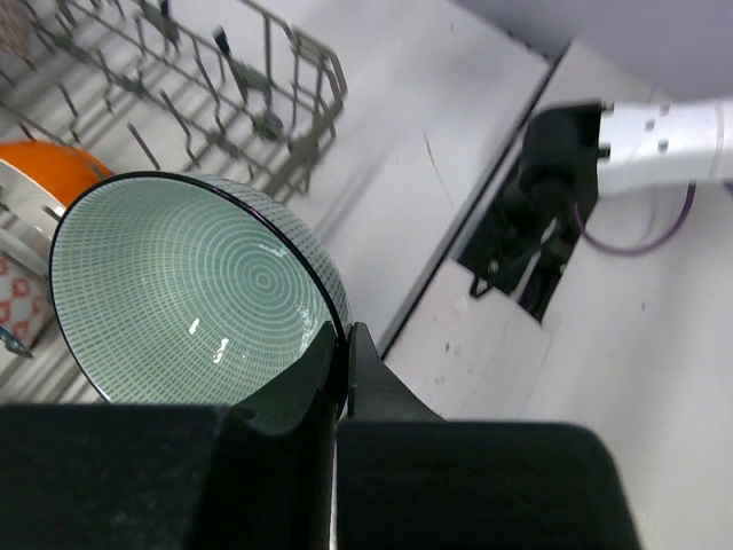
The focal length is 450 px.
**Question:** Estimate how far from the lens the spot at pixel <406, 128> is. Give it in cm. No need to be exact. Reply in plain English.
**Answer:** Estimated at 54 centimeters.

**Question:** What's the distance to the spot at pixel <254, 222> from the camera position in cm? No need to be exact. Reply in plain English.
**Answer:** That's 17 centimeters.

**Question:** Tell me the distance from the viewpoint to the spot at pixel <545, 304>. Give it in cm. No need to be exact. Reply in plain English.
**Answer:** About 51 centimeters.

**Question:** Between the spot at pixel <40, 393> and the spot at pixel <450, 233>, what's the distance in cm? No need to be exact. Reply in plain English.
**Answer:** Roughly 42 centimeters.

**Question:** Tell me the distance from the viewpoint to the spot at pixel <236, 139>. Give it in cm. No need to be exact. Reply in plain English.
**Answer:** Somewhere near 49 centimeters.

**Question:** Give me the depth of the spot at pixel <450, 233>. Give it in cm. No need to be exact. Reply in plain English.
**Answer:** The camera is 51 centimeters from the spot at pixel <450, 233>.

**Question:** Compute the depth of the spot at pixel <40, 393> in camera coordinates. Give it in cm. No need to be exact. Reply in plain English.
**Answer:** About 38 centimeters.

